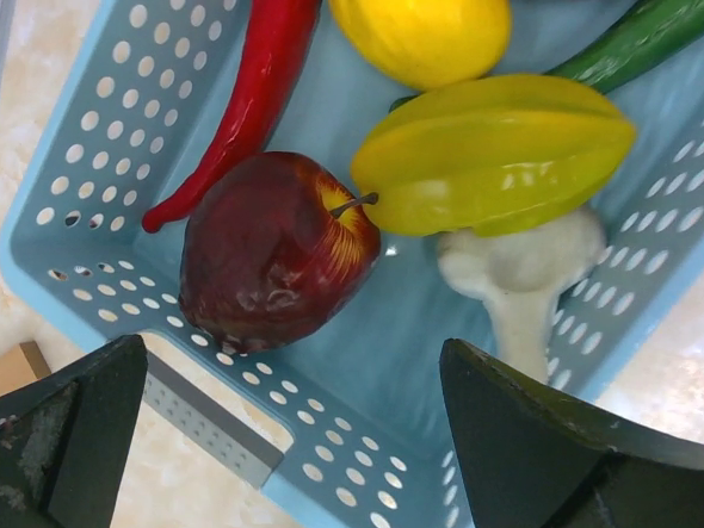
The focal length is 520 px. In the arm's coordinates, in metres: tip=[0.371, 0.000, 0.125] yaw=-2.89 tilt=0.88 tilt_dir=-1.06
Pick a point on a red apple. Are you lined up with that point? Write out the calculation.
Red apple: pixel (282, 235)
Where the gripper would land if it went straight down: (351, 321)
Error right in the picture ~ -0.013 m
Error up in the picture ~ 0.036 m
Picture right, in the arm's axes = (cos(yaw), sin(yaw)) = (cos(-2.89), sin(-2.89)) = (-0.969, -0.249)
Picture up, in the arm's axes = (-sin(yaw), cos(yaw)) = (0.249, -0.969)
Move = error right * picture right + error up * picture up = -0.013 * (-0.969, -0.249) + 0.036 * (0.249, -0.969) = (0.022, -0.032) m
New position = tip + move = (0.371, 0.000) + (0.022, -0.032) = (0.393, -0.032) m
Distance to move = sqrt(0.022**2 + (-0.032)**2) = 0.039 m
Lined up (within 0.02 m)? 0.039 >= 0.02, so no
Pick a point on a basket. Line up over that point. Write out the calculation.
Basket: pixel (363, 479)
Where the gripper would land if it went straight down: (351, 321)
Error right in the picture ~ 0.014 m
Error up in the picture ~ -0.057 m
Picture right, in the arm's axes = (cos(yaw), sin(yaw)) = (cos(-2.89), sin(-2.89)) = (-0.969, -0.249)
Picture up, in the arm's axes = (-sin(yaw), cos(yaw)) = (0.249, -0.969)
Move = error right * picture right + error up * picture up = 0.014 * (-0.969, -0.249) + (-0.057) * (0.249, -0.969) = (-0.028, 0.052) m
New position = tip + move = (0.371, 0.000) + (-0.028, 0.052) = (0.343, 0.052) m
Distance to move = sqrt((-0.028)**2 + 0.052**2) = 0.059 m
Lined up already (within 0.02 m)? 0.059 >= 0.02, so no
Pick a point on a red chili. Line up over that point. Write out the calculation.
Red chili: pixel (236, 136)
Where the gripper would land if it went straight down: (351, 321)
Error right in the picture ~ -0.048 m
Error up in the picture ~ 0.085 m
Picture right, in the arm's axes = (cos(yaw), sin(yaw)) = (cos(-2.89), sin(-2.89)) = (-0.969, -0.249)
Picture up, in the arm's axes = (-sin(yaw), cos(yaw)) = (0.249, -0.969)
Move = error right * picture right + error up * picture up = -0.048 * (-0.969, -0.249) + 0.085 * (0.249, -0.969) = (0.068, -0.070) m
New position = tip + move = (0.371, 0.000) + (0.068, -0.070) = (0.439, -0.070) m
Distance to move = sqrt(0.068**2 + (-0.070)**2) = 0.098 m
Lined up already (within 0.02 m)? 0.098 >= 0.02, so no
